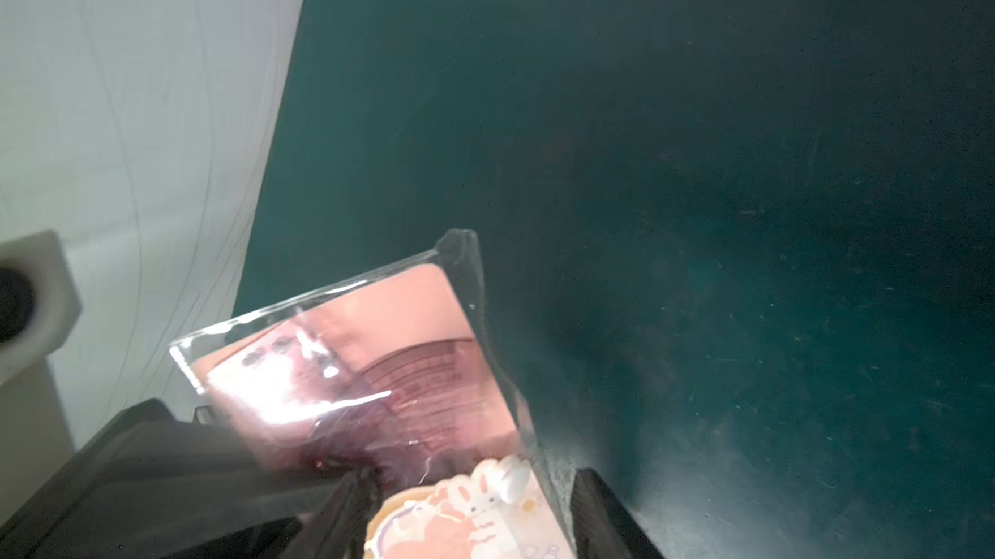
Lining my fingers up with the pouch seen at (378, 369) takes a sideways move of 0.028m to the left.
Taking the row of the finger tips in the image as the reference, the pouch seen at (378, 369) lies above it.
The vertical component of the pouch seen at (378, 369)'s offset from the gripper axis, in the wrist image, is 0.016m up.
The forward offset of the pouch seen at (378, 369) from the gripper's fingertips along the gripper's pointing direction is 0.029m.
